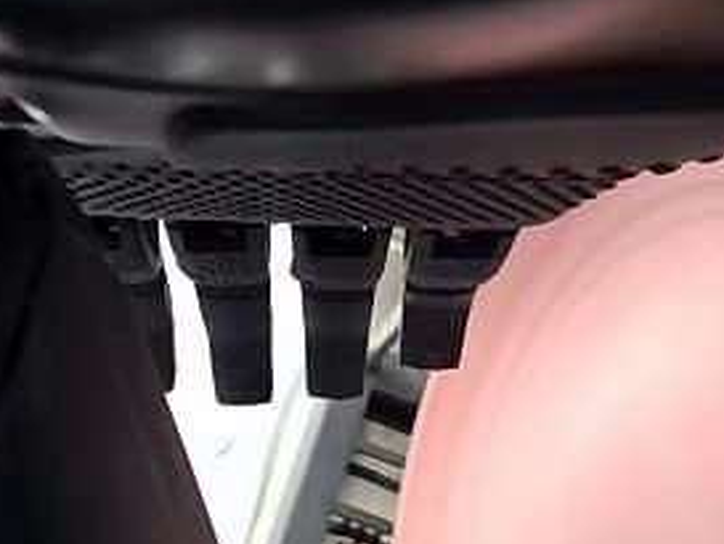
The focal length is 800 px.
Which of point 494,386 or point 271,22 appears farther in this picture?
point 494,386

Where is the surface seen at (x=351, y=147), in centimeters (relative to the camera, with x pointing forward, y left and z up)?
(6.4, 0.1, 1.0)

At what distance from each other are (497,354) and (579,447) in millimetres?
47

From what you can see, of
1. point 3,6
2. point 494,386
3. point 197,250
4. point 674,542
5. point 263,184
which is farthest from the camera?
point 494,386

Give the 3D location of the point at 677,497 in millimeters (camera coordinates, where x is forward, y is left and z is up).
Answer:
(192, -74, -54)

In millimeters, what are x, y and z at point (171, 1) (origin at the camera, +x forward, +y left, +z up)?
(50, 12, 17)

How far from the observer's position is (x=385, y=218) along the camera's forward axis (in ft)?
0.32

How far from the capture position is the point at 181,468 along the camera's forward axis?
72 millimetres

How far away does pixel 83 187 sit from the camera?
8.1 centimetres

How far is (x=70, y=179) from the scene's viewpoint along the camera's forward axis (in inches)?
3.11

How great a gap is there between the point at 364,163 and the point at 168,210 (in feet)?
0.10

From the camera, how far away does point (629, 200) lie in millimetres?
212

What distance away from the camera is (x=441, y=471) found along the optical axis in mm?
273

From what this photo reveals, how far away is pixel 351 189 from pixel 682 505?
141 millimetres

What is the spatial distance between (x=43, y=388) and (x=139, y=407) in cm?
1.2

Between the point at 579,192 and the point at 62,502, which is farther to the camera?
the point at 579,192

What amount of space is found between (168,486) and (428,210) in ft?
0.15

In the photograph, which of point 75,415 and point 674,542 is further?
point 674,542

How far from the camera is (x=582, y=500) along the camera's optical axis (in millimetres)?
227

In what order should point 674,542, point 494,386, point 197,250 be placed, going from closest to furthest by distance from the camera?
point 197,250, point 674,542, point 494,386

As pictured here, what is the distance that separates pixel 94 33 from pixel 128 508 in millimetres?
36

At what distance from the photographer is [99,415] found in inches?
2.35

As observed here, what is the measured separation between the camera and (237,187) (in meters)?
0.08
